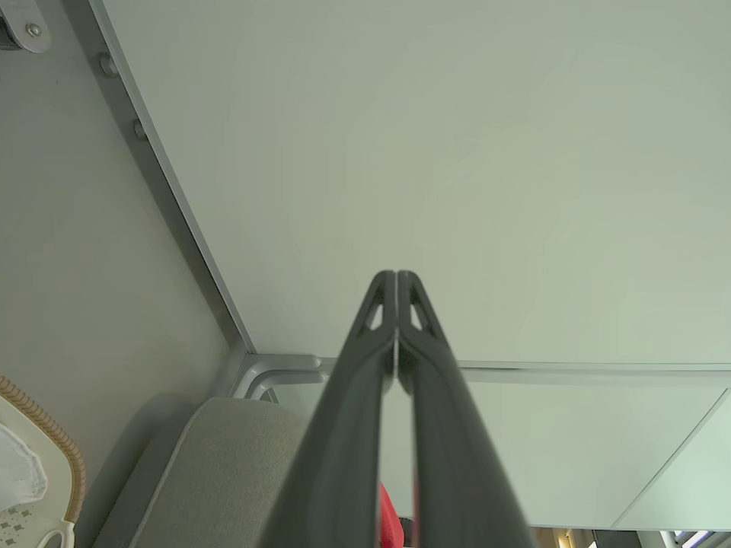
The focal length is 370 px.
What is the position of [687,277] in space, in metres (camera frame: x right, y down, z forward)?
(0.582, 0.007, 0.621)

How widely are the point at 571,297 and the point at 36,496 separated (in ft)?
2.702

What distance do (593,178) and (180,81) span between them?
63.2cm

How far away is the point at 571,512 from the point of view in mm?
1346

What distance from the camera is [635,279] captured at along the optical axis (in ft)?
2.112

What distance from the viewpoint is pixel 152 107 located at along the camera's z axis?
1.857ft

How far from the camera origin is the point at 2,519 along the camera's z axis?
1.211ft

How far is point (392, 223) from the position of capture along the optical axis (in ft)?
2.116

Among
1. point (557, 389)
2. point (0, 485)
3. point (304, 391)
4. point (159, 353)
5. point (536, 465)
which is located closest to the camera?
point (0, 485)

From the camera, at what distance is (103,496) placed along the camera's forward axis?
1.940 ft

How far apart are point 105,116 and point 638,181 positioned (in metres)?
0.843

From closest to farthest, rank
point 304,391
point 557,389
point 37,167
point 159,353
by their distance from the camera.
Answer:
point 37,167 < point 159,353 < point 557,389 < point 304,391

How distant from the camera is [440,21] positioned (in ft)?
1.447

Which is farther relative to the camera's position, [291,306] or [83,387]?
[291,306]

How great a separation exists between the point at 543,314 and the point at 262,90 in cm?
65.4

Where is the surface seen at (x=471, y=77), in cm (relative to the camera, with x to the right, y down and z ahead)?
(14.4, -26.5, 47.7)

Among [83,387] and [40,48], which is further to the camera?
[83,387]

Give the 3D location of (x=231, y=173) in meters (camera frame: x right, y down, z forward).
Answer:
(-0.222, -0.169, 0.624)

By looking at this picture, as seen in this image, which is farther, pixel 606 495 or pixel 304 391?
pixel 606 495

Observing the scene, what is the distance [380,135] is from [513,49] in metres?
0.209

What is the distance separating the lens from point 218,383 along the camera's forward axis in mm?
924

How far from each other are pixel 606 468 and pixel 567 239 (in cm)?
92.8

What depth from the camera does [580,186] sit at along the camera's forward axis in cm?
54.8
